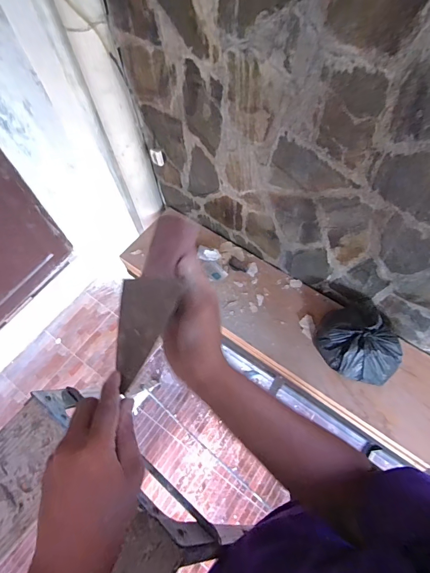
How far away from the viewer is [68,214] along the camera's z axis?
7.128 feet

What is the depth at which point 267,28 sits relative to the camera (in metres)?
0.62

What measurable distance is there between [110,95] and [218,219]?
0.51 meters

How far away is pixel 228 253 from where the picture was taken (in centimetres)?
124.7

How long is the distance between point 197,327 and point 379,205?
2.043 ft

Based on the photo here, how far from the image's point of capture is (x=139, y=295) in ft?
1.14

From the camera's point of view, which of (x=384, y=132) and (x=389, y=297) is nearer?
(x=384, y=132)

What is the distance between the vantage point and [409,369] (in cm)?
102.4

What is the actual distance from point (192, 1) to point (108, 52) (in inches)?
12.09

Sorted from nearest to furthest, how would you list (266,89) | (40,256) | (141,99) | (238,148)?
(266,89) < (238,148) < (141,99) < (40,256)

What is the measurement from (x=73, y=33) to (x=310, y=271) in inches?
36.27

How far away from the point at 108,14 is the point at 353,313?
997 mm

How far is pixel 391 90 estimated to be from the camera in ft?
1.87

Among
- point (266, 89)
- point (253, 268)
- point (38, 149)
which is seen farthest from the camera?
point (38, 149)

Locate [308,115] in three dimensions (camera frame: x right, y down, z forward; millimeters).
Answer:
(192, -352, 700)

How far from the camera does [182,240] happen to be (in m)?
0.34

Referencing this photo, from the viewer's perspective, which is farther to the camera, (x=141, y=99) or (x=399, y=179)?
(x=141, y=99)

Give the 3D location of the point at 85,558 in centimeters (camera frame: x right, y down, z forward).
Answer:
(-8.7, 18.3, 22.8)

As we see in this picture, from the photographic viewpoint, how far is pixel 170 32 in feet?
2.46

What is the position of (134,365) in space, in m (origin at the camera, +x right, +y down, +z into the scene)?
(-0.075, 0.074, 0.317)

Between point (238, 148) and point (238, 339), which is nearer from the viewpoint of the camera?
point (238, 148)

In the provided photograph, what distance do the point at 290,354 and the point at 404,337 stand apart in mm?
372

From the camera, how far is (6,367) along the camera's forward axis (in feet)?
7.70
